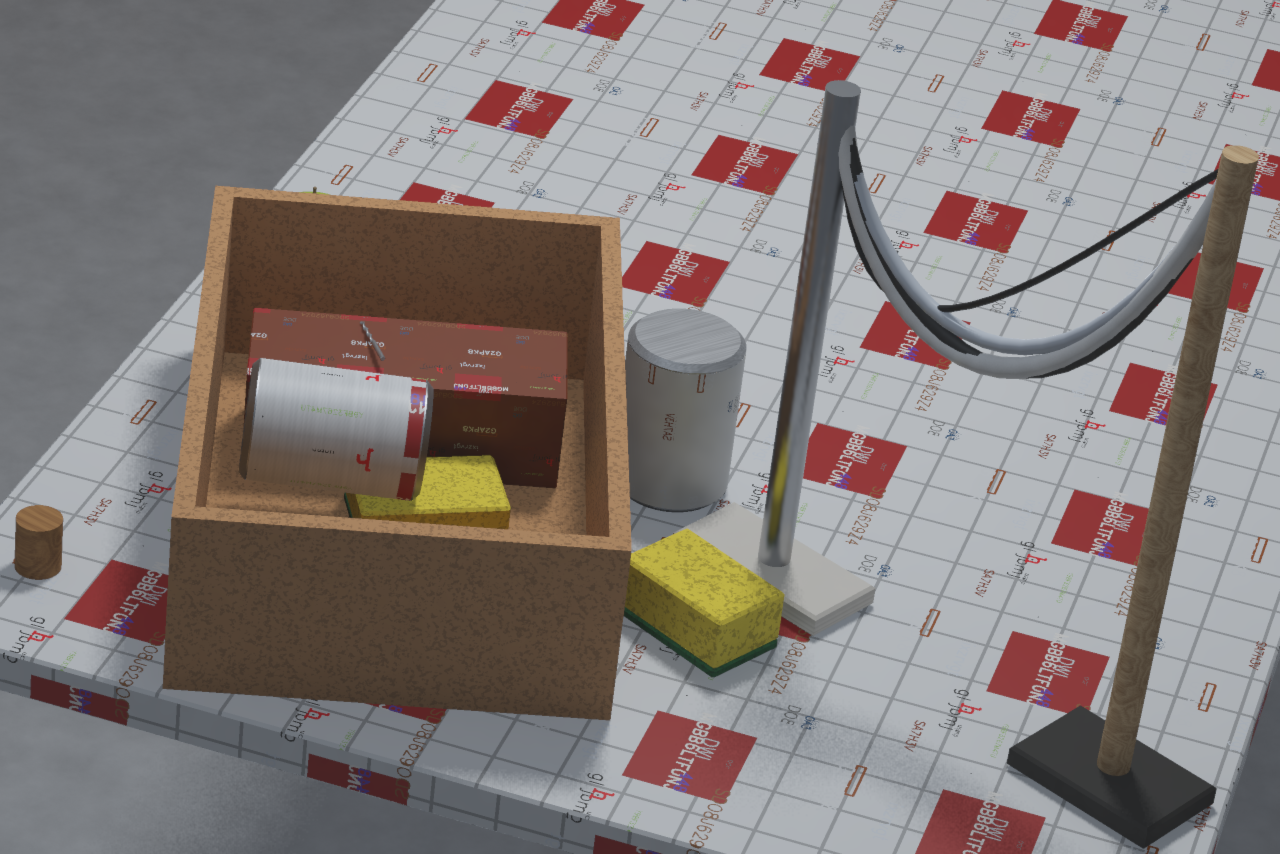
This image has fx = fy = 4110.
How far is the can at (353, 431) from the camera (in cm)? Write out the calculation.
True size ≈ 11.0 cm
Endpoints: (245, 417), (428, 441)
Size in pixels = √((428 - 245)² + (441 - 417)²) = 185 px
Distance = focal length × true size / size in pixels = 4110 × 11.0 / 185 = 244.4 cm
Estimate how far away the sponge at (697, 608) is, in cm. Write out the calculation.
True size ≈ 6.6 cm
Endpoints: (671, 648), (732, 558)
Size in pixels = √((732 - 671)² + (648 - 558)²) = 109 px
Distance = focal length × true size / size in pixels = 4110 × 6.6 / 109 = 248.9 cm
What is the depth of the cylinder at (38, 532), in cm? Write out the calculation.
True size ≈ 4.4 cm
Endpoints: (37, 579), (39, 505)
Size in pixels = √((39 - 37)² + (579 - 505)²) = 74 px
Distance = focal length × true size / size in pixels = 4110 × 4.4 / 74 = 244.4 cm
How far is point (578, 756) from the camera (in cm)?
236.1
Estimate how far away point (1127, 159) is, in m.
3.045
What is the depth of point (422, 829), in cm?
380.5
